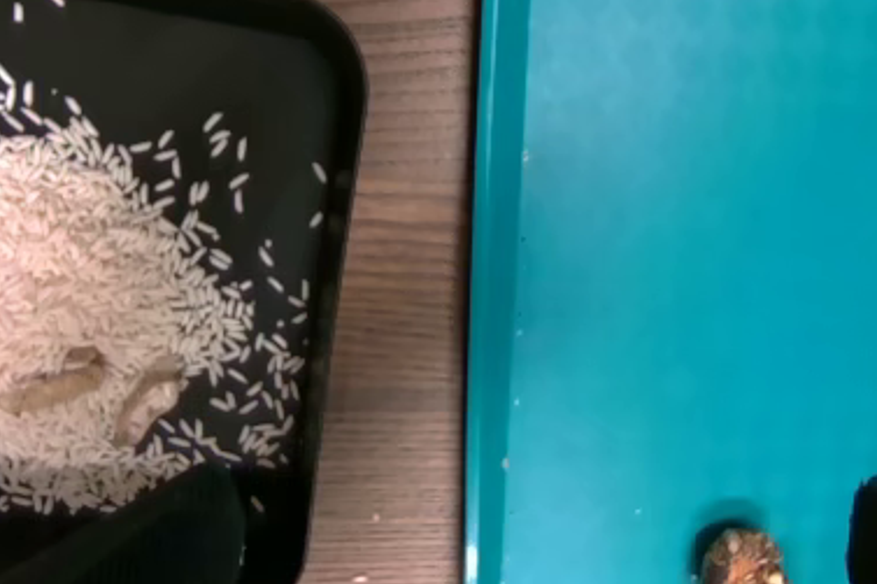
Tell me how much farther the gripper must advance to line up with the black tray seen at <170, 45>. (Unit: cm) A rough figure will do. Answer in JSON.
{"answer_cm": 16}
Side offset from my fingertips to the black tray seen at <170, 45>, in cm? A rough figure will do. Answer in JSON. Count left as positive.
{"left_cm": 11}
